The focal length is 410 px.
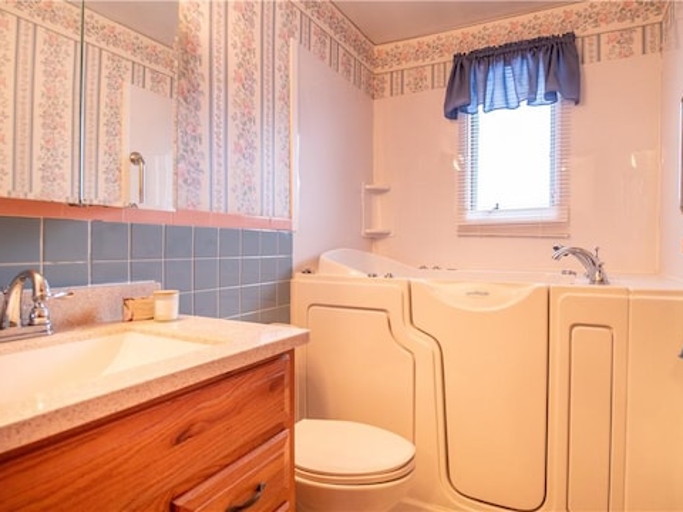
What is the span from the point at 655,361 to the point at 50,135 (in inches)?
77.0

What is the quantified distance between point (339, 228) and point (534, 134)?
1326 millimetres

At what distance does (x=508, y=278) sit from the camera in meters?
2.38

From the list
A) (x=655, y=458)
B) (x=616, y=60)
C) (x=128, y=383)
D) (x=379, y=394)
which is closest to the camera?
(x=128, y=383)

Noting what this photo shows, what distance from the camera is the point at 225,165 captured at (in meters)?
1.67

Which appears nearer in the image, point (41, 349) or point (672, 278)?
point (41, 349)

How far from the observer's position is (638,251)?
2.18 m

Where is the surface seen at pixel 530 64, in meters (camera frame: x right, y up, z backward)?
(1.11, 1.13, -2.35)

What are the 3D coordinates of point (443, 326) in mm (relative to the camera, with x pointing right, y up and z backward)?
(422, -290, -1671)

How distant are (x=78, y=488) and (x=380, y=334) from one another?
1289 mm

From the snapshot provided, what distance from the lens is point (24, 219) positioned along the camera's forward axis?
3.50 feet

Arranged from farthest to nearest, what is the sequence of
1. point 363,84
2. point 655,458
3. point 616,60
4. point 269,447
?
point 363,84, point 616,60, point 655,458, point 269,447

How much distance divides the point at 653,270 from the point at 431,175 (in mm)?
1399

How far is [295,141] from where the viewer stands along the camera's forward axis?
206 centimetres

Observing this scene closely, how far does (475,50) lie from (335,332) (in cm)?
196

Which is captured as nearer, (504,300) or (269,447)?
(269,447)

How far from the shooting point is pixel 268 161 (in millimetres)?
1903

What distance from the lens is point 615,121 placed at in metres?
2.24

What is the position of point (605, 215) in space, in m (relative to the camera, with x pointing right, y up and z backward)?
(1.52, 0.23, -2.26)

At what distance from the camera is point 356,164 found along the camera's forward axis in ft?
8.80

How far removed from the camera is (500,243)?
2546 millimetres

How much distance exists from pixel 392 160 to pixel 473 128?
23.0 inches

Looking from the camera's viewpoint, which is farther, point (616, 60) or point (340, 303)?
point (616, 60)
